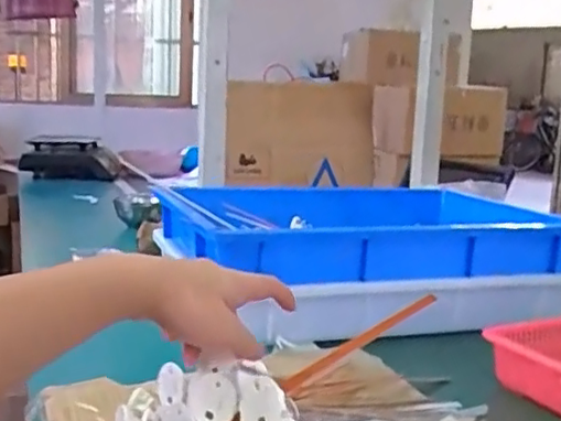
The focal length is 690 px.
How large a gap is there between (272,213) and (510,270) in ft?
1.405

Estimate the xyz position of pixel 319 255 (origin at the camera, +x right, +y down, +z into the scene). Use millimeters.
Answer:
(47, 55, 852)

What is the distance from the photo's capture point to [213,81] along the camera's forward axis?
1234 mm

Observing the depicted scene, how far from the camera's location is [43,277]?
1.338 ft

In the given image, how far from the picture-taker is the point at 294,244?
0.831m

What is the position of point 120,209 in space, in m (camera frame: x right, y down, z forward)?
(-0.373, -0.001, 1.590)

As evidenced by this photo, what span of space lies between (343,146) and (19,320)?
3.939 feet

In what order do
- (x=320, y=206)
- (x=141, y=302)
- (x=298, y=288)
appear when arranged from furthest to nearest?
1. (x=320, y=206)
2. (x=298, y=288)
3. (x=141, y=302)

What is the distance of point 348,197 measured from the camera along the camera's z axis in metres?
1.291

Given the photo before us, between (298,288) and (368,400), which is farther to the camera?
(298,288)

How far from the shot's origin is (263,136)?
1.543 meters

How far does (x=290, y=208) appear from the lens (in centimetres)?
124.6

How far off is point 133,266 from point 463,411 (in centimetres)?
41.2

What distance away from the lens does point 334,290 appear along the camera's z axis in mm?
869

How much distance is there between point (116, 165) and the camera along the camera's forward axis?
2.554 metres

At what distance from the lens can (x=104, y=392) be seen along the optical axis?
0.677 meters

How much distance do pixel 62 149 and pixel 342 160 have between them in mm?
1447

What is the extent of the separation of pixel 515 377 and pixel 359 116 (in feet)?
2.633

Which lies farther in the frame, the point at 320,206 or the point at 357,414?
the point at 320,206

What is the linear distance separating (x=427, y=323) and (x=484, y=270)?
109mm

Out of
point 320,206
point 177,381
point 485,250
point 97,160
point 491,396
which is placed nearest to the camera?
point 177,381

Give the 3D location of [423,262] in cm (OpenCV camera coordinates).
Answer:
(18.9, 6.9, 91.8)

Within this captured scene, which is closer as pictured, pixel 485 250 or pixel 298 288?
pixel 298 288
